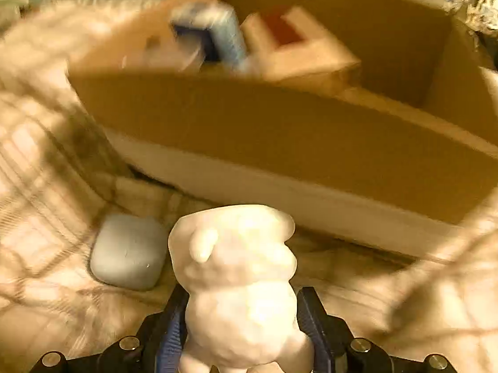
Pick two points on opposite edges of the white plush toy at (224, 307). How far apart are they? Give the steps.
Physical size ≈ 4.0 cm
Edges: (185, 314), (296, 297)
Apparent size = √((296 - 185)² + (314 - 297)²) = 112 px
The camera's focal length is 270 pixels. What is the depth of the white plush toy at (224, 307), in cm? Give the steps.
Depth = focal length · physical size / apparent size = 270 · 4.0 / 112 = 9.6 cm
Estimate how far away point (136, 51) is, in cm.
15.0
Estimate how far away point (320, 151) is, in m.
0.093
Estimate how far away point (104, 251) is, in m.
0.159
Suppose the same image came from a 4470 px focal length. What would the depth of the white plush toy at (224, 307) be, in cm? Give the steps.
Depth = focal length · physical size / apparent size = 4470 · 4.0 / 112 = 159.6 cm
